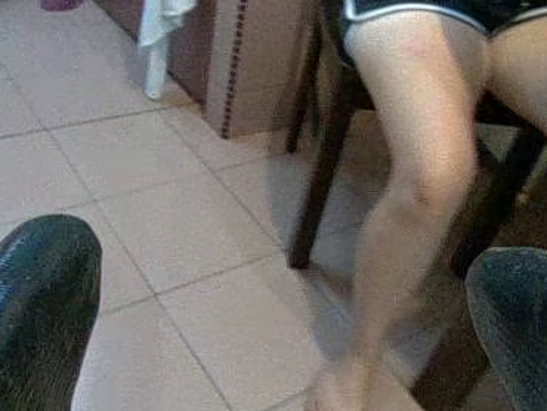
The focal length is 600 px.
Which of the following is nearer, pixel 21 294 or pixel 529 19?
pixel 21 294

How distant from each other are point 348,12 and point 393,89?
0.578ft

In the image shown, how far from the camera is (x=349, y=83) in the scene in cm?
91.6

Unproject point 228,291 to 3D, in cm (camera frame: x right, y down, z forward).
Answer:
(-8.0, 15.4, 106.4)

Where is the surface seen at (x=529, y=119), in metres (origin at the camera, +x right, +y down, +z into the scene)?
(0.372, -0.125, 0.883)

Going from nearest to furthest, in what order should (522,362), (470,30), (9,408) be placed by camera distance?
(9,408), (522,362), (470,30)

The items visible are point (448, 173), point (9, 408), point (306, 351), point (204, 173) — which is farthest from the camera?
point (204, 173)

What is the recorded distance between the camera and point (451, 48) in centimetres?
82.0

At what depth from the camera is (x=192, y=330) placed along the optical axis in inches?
38.85

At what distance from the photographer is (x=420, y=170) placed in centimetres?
74.7

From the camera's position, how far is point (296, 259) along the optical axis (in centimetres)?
112.6

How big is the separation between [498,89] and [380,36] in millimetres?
210

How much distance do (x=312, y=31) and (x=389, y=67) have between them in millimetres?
475

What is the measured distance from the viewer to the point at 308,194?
40.98 inches

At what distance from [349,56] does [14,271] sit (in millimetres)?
882

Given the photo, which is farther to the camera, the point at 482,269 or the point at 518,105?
the point at 518,105

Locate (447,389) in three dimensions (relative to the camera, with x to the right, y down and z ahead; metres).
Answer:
(0.264, 0.281, 0.913)

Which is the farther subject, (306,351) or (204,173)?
(204,173)

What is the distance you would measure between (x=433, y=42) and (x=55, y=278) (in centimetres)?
80.3

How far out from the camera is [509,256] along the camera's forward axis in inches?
3.89

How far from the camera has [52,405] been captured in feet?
0.260

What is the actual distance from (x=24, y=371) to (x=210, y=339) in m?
0.938

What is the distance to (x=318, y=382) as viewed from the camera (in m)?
0.948
